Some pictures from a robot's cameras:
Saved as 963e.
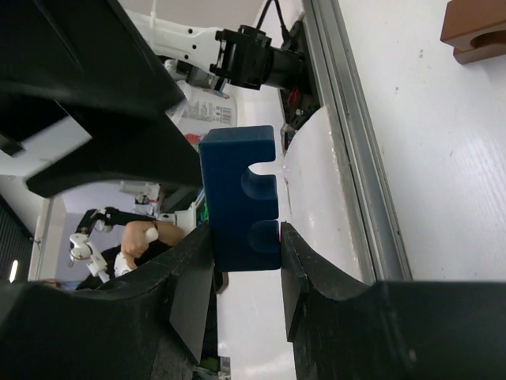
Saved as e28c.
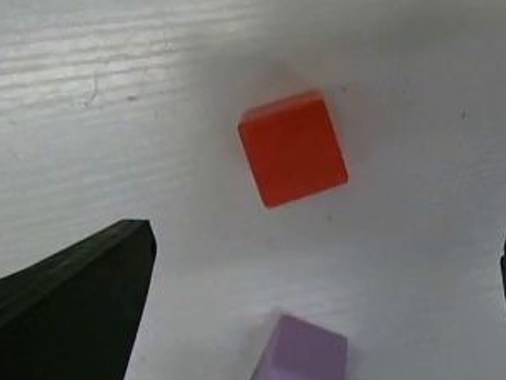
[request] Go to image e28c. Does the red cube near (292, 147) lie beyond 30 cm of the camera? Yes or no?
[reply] No.
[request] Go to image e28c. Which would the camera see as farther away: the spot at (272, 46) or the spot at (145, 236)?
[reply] The spot at (272, 46).
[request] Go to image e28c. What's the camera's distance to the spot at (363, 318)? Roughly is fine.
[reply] 26 cm.
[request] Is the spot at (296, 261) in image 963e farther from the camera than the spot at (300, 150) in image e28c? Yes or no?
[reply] No.
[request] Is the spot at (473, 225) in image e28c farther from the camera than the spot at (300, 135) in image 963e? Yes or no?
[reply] No.
